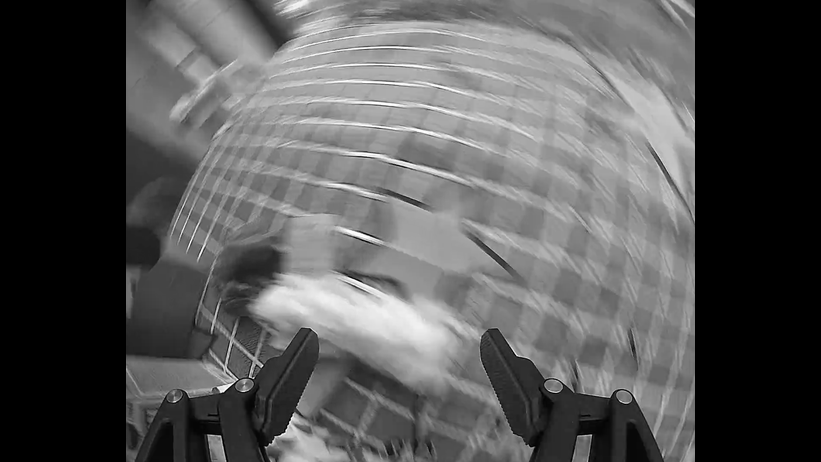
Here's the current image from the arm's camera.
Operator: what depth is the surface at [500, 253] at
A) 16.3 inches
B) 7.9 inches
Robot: B
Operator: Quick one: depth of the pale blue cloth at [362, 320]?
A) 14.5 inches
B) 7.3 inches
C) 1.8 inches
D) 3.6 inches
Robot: B
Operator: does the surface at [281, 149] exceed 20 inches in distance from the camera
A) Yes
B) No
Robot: B
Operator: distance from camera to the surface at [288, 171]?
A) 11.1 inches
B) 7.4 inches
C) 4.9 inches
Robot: A
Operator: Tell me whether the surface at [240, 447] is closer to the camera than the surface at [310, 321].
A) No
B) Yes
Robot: B
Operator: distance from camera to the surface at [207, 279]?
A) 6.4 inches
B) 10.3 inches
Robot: B
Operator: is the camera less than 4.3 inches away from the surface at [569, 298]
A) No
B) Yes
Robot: A
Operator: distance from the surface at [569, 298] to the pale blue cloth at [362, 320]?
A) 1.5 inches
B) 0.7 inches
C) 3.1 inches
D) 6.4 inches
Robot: D
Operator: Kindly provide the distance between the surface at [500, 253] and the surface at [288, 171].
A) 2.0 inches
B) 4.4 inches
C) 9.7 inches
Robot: C
